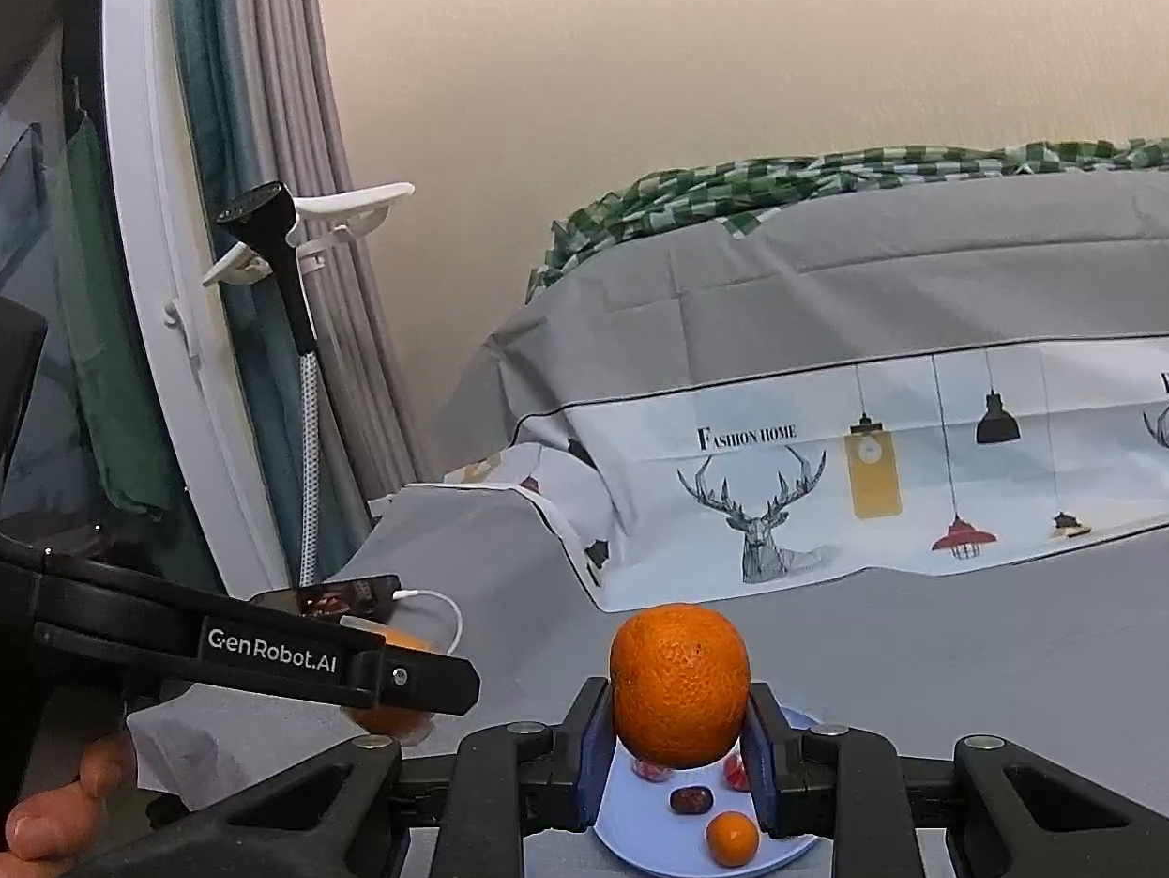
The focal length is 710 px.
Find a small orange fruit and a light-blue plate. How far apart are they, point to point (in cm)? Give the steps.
Small orange fruit: at (677, 659), depth ~ 12.9 cm
Light-blue plate: at (662, 841), depth ~ 47.4 cm
Difference in the image plane ~ 19.9 cm
Depth difference = 47.4 - 12.9 = 34.5 cm
Straight-line distance = sqrt(difference in the image plane**2 + depth difference**2) = sqrt(19.9**2 + 34.5**2) = 39.8 cm
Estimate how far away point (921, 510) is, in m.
0.843
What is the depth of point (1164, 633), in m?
0.543
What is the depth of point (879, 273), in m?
0.808
